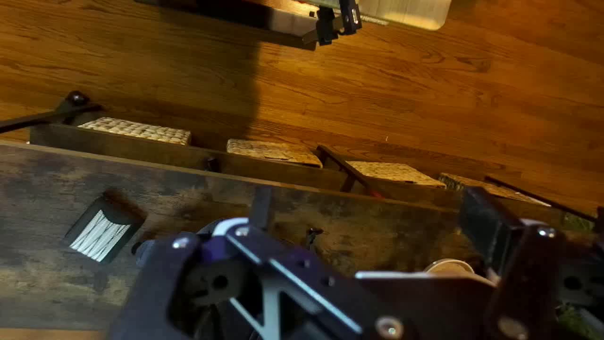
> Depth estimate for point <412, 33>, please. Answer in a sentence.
As far as I can tell, point <412, 33> is 1.48 metres from the camera.
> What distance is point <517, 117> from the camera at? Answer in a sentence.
From where the picture was taken, point <517, 117> is about 1.72 metres away.
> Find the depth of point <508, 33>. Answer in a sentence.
From the lens, point <508, 33> is about 1.58 metres away.
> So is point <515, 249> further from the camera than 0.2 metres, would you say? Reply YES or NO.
NO
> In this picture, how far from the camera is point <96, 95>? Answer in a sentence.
The camera is separated from point <96, 95> by 1.28 metres.
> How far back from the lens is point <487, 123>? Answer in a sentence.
Point <487, 123> appears at a camera distance of 1.69 metres.
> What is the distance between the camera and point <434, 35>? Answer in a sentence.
In camera coordinates, point <434, 35> has a depth of 1.50 metres.
